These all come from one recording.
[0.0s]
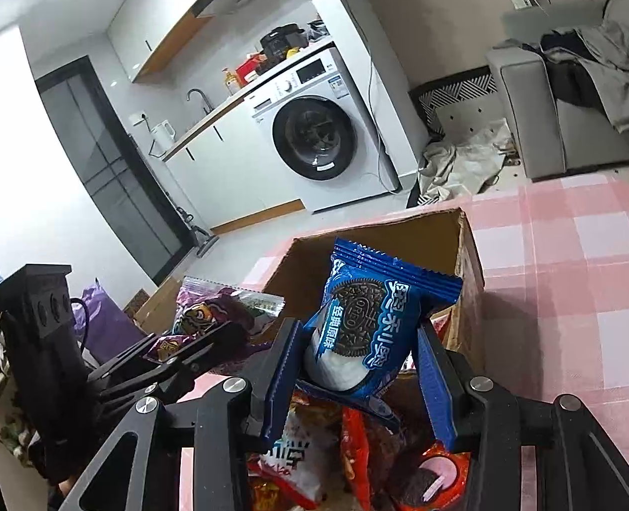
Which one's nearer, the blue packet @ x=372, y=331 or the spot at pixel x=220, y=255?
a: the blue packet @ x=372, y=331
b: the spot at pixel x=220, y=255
a

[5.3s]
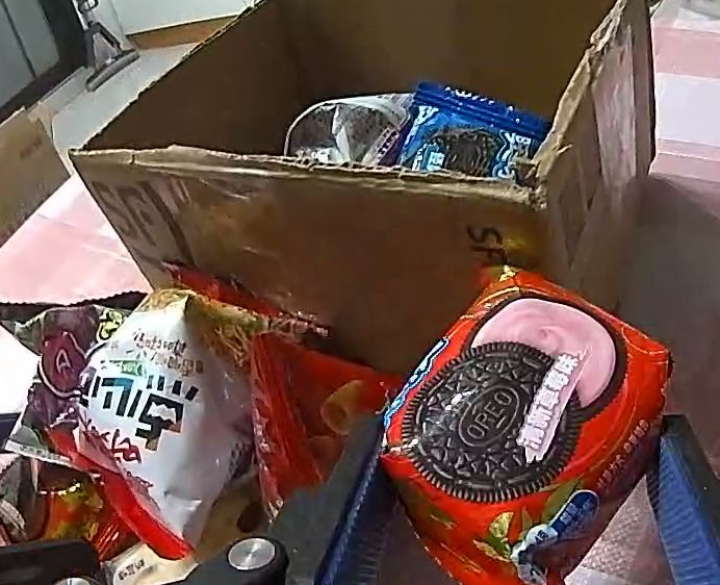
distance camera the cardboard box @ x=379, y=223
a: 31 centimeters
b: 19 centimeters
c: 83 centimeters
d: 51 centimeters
b

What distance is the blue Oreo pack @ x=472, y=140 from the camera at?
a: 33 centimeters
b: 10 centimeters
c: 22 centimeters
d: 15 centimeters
c

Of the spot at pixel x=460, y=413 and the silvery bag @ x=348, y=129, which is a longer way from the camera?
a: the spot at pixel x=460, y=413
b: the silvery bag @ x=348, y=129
b

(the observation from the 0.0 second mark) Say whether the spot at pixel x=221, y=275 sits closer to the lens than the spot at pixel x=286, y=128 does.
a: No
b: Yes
a

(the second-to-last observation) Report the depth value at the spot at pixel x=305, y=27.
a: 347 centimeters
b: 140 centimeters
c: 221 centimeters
c

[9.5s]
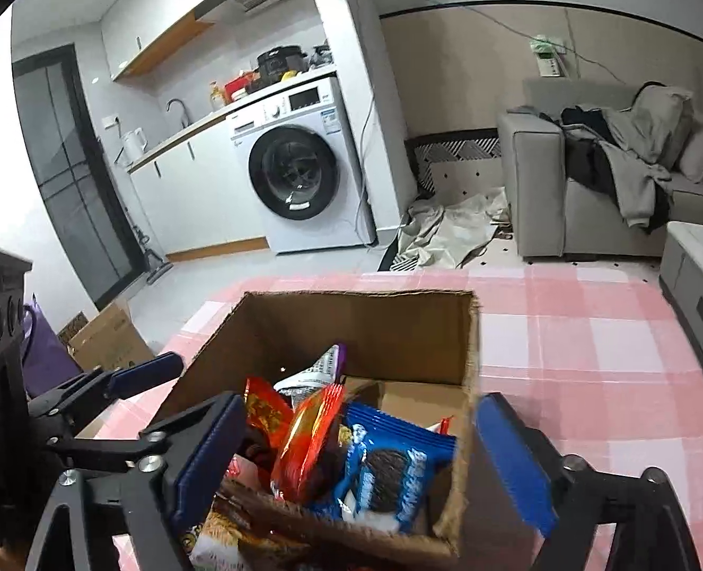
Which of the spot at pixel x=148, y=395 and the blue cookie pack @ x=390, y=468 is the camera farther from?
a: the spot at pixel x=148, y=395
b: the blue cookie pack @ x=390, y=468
a

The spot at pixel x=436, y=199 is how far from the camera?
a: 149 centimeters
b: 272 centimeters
b

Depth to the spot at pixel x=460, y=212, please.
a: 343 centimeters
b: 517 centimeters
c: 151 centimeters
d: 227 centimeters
d

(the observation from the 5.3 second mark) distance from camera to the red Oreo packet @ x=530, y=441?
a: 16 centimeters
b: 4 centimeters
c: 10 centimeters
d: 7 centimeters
c

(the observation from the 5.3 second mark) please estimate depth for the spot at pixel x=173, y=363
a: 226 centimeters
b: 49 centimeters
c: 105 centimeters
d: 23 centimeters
d

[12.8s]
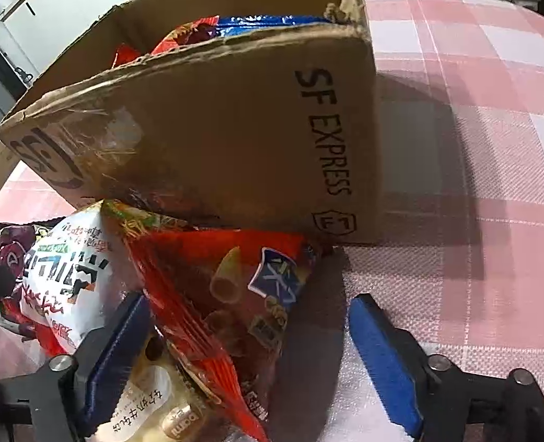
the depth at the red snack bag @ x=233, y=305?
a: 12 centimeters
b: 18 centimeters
a

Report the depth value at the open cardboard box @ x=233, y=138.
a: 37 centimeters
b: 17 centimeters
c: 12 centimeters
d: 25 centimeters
c

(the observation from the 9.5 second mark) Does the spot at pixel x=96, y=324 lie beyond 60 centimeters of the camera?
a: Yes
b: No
a

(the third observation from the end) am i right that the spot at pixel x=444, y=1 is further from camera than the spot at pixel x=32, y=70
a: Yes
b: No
b

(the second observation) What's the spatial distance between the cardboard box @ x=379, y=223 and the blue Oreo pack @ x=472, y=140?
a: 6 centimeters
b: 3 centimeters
a

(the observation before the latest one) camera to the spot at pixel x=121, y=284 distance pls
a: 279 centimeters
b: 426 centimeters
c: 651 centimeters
a

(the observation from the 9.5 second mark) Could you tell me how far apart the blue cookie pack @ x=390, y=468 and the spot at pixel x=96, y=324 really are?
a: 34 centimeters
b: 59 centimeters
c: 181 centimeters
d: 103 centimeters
c

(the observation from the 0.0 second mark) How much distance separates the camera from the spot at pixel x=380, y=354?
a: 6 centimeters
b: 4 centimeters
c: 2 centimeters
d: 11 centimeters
d

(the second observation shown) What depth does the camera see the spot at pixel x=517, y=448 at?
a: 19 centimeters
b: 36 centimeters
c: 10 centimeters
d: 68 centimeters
c

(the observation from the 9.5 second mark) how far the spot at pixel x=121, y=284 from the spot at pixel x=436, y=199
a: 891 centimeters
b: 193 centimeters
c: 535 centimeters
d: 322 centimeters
d

